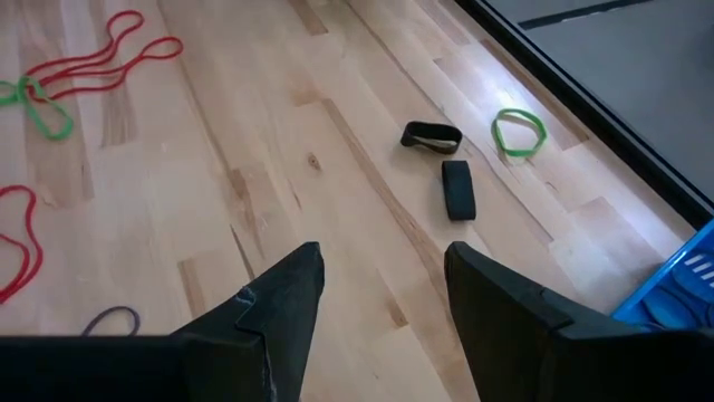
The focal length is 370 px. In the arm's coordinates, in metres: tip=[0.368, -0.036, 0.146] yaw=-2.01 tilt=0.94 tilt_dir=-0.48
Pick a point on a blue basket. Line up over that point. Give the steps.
Blue basket: pixel (685, 274)
Where the gripper would land: (360, 355)
Error right in the image ≈ 0.259 m
Error up in the image ≈ 0.061 m
Image right, in the arm's axes = (cos(yaw), sin(yaw)) = (cos(-2.01), sin(-2.01)) = (-0.425, -0.905)
Image up, in the arm's axes = (-sin(yaw), cos(yaw)) = (0.905, -0.425)
Move = error right × image right + error up × image up = 0.259 × (-0.425, -0.905) + 0.061 × (0.905, -0.425) = (-0.055, -0.260) m
New position = tip + move = (0.368, -0.036) + (-0.055, -0.260) = (0.313, -0.296) m
Distance to move = √((-0.055)² + (-0.260)²) = 0.266 m
Lined up before the move (within 0.02 m)? 0.266 ≥ 0.02, so no
